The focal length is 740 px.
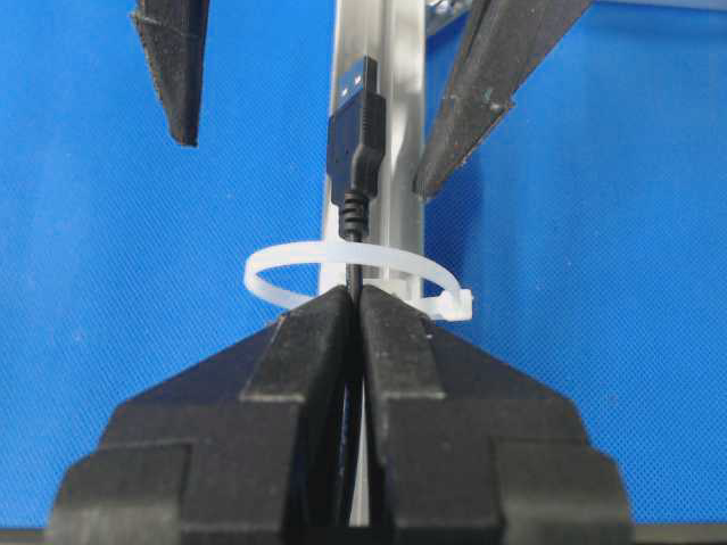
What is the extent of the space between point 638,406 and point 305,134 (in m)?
0.14

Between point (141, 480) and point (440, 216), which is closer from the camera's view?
point (141, 480)

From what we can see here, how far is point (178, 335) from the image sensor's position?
22.2 centimetres

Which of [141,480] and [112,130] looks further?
[112,130]

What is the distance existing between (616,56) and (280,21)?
12.2 centimetres

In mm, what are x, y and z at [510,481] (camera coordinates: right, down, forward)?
(14, 19, 68)

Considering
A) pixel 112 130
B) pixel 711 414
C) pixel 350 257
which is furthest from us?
pixel 112 130

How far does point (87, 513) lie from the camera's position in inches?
2.52

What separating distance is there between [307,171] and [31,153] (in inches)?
3.69

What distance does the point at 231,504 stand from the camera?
65 millimetres

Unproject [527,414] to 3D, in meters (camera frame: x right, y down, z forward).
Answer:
(0.017, 0.015, 0.078)

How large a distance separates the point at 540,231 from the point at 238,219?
0.10 m

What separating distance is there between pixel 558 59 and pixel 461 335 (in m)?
0.11

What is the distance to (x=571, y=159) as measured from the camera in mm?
248

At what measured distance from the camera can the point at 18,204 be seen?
241 mm

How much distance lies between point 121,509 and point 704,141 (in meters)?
0.24

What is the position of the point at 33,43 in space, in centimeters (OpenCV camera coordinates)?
(-12.0, -8.3, 26.8)

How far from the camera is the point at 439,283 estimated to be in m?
0.16

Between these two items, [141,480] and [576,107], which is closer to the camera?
[141,480]

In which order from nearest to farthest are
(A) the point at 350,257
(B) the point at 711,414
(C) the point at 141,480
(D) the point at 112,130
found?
(C) the point at 141,480 → (A) the point at 350,257 → (B) the point at 711,414 → (D) the point at 112,130

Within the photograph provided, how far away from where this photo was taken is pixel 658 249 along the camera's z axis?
235mm

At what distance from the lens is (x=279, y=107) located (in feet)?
0.84

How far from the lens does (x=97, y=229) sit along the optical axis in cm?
23.7
